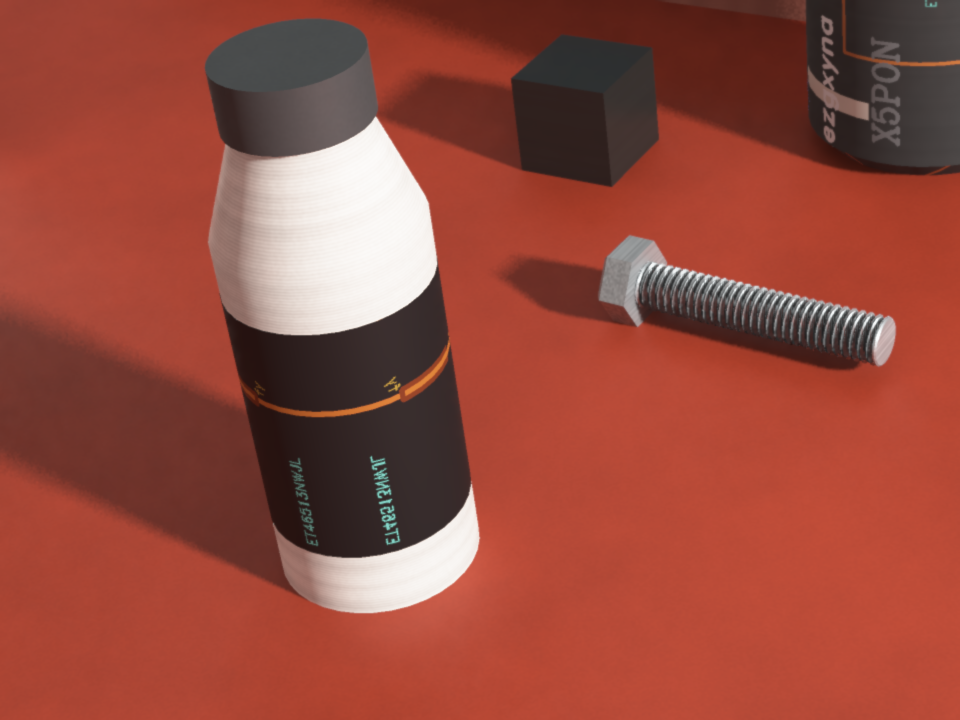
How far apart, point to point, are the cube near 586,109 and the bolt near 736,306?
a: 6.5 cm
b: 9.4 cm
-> b
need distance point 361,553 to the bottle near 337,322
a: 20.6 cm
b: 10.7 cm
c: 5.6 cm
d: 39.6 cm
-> c
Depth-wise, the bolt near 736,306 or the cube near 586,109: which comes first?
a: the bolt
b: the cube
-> a
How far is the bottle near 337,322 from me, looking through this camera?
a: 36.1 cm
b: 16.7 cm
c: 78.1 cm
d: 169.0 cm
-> a
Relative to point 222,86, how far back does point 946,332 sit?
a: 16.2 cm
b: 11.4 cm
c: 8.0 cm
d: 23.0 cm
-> b
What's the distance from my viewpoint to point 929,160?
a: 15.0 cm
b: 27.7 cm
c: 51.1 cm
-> c
